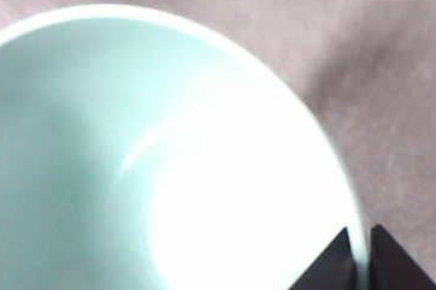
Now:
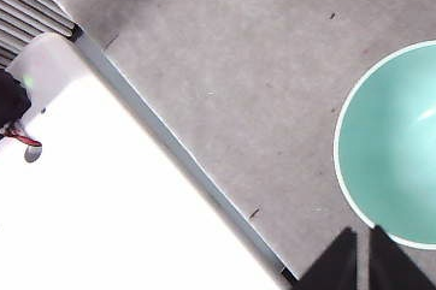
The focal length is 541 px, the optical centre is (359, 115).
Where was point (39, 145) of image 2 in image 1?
out of view
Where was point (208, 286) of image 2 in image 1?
out of view
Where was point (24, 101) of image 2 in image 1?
out of view
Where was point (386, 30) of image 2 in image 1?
hidden
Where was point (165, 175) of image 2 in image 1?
out of view
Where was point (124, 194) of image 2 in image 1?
out of view
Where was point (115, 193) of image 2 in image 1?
out of view
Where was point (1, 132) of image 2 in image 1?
out of view
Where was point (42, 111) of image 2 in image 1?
out of view
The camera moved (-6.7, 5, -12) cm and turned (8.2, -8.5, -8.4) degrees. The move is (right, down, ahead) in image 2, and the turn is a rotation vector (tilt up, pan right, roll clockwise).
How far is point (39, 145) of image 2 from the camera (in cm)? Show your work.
In image 1: out of view, so can't triangulate
Estimated depth ≈ 47.4 cm
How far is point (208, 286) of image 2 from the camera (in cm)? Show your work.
In image 1: out of view, so can't triangulate
Estimated depth ≈ 37.7 cm
